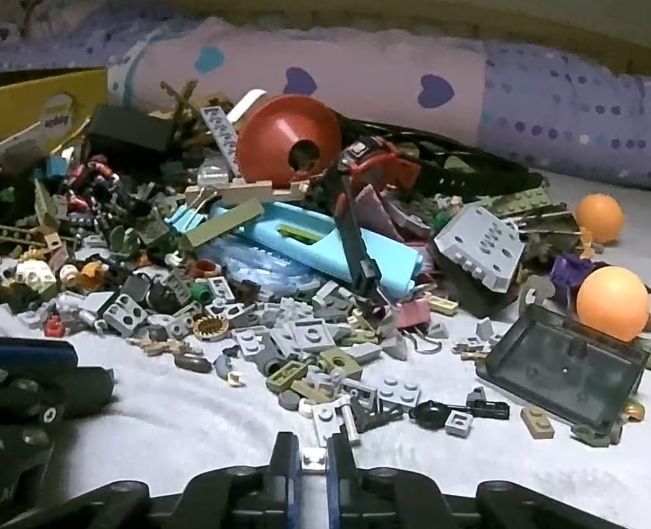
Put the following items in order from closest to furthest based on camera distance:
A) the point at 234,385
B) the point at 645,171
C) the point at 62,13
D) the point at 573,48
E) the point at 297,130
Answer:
the point at 234,385, the point at 297,130, the point at 645,171, the point at 62,13, the point at 573,48

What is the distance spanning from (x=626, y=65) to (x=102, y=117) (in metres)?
1.502

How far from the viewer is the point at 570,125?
58.1cm

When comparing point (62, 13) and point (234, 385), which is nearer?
point (234, 385)

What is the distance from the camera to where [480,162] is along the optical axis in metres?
0.368

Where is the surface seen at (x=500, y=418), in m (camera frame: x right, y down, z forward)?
(0.066, 0.057, 0.185)

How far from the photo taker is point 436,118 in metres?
0.605

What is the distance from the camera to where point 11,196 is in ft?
1.069

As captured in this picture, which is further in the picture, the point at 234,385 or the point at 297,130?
the point at 297,130

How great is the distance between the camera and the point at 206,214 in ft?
1.061

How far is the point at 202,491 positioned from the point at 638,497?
146 mm

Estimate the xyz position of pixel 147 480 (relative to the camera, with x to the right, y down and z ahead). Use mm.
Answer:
(-53, 63, 140)

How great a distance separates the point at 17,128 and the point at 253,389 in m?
0.483

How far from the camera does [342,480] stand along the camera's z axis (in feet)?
0.343

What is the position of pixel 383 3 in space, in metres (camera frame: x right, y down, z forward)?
(0.169, -0.760, 1.384)

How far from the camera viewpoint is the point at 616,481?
0.151 meters

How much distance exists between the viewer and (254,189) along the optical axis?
0.326 m

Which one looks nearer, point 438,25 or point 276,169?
point 276,169

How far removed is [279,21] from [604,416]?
152.6 centimetres

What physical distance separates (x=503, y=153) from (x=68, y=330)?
21.54 inches

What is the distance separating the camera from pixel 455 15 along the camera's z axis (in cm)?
135.7

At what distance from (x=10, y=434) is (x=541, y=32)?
5.171ft

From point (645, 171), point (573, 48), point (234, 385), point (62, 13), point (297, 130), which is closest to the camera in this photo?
point (234, 385)
